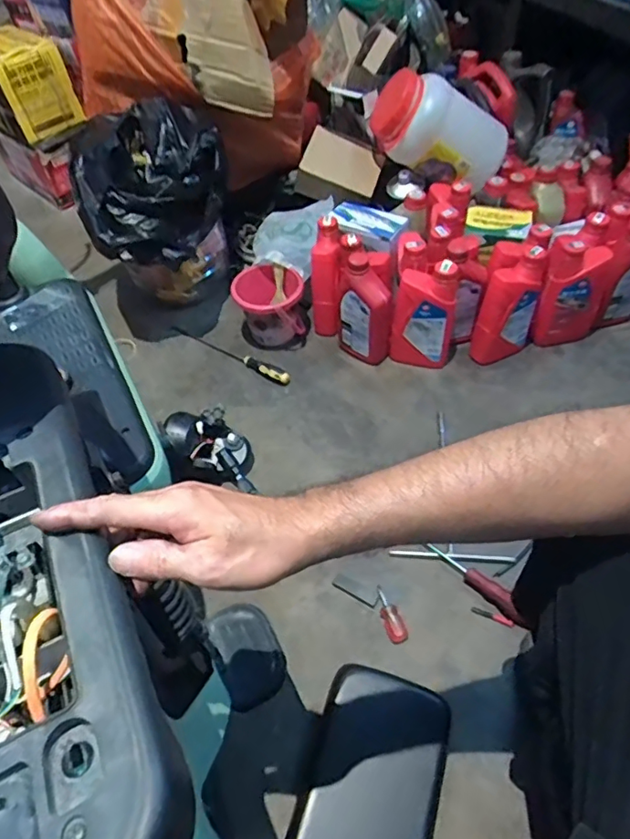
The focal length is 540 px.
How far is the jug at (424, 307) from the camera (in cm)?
112.0
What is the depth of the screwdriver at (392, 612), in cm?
78.7
